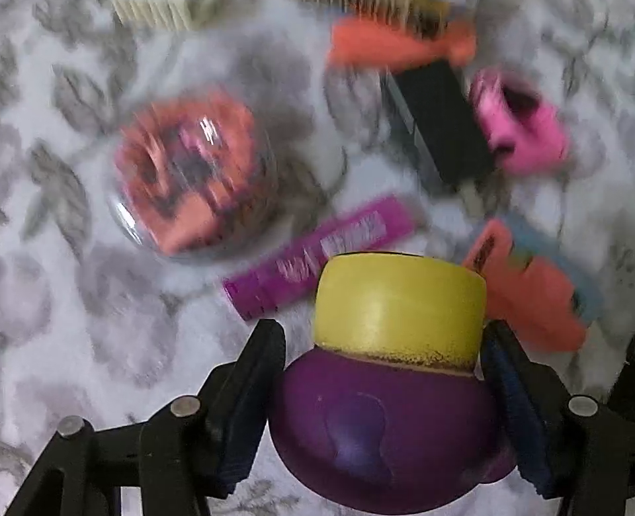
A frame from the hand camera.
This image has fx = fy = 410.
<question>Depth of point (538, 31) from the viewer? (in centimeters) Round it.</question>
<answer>About 19 centimeters from the camera.</answer>
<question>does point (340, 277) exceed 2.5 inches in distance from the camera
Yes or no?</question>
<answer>Yes.</answer>
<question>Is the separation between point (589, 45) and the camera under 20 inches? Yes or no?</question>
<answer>Yes.</answer>
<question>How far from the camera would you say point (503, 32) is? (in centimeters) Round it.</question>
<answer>It's about 19 centimeters away.</answer>
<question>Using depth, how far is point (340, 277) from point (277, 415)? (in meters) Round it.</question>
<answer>About 0.04 meters apart.</answer>
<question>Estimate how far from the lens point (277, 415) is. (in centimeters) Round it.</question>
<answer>About 9 centimeters.</answer>
